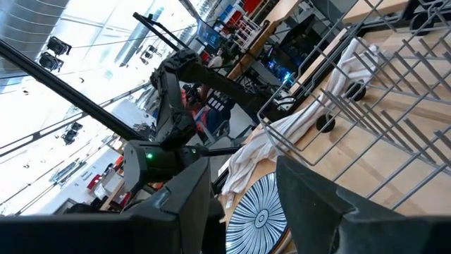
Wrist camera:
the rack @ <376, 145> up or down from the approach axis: Down.
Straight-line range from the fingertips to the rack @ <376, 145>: 14.6 inches.
